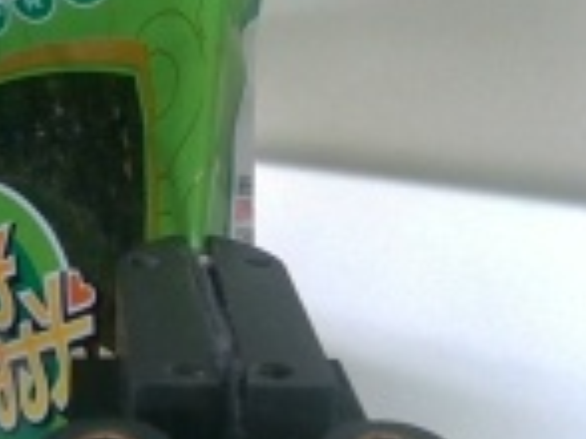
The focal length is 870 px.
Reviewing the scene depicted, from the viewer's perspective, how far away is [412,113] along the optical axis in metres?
0.208

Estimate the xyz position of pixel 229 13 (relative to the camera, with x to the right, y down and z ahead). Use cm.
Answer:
(-0.8, -2.4, 10.3)

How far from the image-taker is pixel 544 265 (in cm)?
19.5

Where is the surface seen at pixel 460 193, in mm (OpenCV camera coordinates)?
(37, -6, 213)

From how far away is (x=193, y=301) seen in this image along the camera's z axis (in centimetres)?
9.1

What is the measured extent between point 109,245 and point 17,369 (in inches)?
1.13

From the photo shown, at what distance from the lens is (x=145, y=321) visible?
87 millimetres

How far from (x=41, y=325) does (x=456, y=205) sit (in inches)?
4.48

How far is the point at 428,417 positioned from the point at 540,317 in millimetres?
31

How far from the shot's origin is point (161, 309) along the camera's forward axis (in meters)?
0.089

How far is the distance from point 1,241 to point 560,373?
11.3 centimetres

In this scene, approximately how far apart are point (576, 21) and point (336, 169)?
7.5 cm

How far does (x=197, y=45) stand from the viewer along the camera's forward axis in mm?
104

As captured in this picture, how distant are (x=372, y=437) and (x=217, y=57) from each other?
0.050 meters

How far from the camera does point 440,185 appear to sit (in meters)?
0.216

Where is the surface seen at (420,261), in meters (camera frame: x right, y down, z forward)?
(0.028, 0.010, 0.206)

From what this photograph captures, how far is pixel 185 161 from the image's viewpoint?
110mm

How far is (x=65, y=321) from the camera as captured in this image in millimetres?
124
